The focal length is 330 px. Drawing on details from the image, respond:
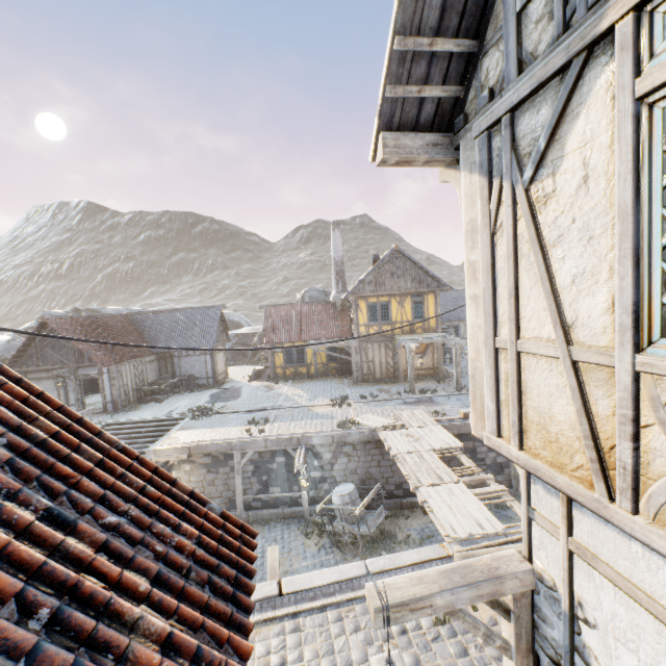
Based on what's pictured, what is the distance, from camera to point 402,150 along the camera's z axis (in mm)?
3424

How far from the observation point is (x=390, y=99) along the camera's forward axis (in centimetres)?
322

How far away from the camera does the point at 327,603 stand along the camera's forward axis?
6.08 metres

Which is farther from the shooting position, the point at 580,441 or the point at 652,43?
the point at 580,441

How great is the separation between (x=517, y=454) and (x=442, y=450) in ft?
31.3

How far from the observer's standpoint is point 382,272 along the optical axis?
21.9 m

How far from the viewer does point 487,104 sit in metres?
2.96

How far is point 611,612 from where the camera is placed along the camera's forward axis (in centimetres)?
238

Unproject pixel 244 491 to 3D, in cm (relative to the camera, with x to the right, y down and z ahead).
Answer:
(-378, 674, 1414)

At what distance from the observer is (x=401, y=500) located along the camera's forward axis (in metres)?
14.0

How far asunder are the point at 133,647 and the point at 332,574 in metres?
5.69

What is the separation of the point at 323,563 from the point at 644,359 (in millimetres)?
12481

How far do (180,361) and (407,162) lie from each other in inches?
994

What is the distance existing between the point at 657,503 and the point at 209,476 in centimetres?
1513

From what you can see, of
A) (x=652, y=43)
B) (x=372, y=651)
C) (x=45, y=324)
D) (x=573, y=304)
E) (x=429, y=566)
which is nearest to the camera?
(x=652, y=43)

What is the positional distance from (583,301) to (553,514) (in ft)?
6.16

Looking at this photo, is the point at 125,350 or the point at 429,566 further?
the point at 125,350

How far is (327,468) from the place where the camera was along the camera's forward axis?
14242mm

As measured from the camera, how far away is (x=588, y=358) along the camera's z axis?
2.13m

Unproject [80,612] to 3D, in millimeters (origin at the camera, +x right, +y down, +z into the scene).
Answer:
(-1475, 1633, 1946)

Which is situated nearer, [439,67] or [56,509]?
[56,509]

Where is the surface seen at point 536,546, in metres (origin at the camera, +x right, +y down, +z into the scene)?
(1.86, 1.95, 3.04)

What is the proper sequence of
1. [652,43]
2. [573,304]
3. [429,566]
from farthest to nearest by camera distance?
[429,566] > [573,304] > [652,43]
